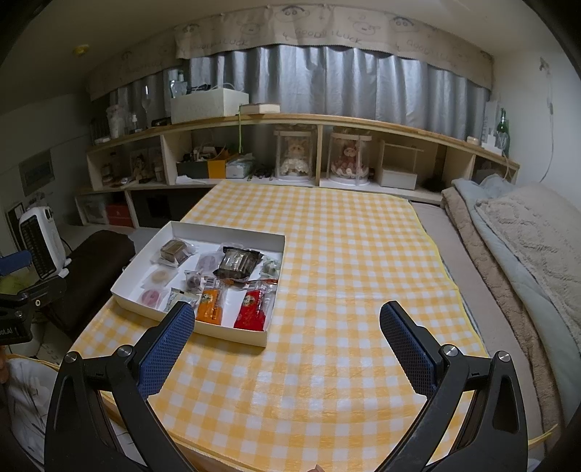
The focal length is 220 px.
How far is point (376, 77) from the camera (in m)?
0.837
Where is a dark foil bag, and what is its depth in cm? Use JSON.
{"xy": [238, 265], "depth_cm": 44.4}
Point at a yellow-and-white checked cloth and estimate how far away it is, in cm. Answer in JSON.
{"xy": [327, 291], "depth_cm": 45.3}
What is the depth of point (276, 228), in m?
0.631
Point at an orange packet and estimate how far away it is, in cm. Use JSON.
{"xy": [212, 303], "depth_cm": 36.8}
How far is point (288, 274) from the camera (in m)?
0.493
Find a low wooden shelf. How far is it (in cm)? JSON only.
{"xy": [327, 120], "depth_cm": 72.1}
